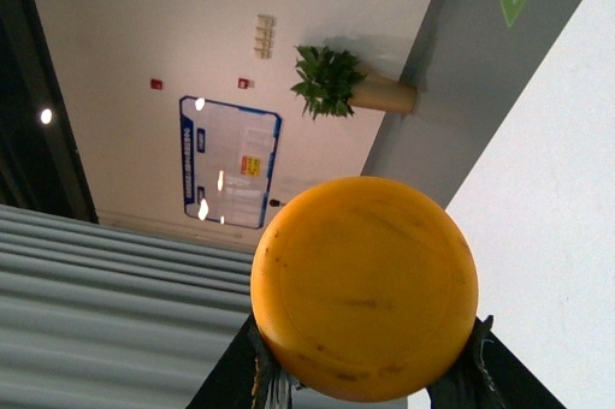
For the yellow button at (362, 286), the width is 3.8 centimetres.
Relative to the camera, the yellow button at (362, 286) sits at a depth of 7.6 centimetres.
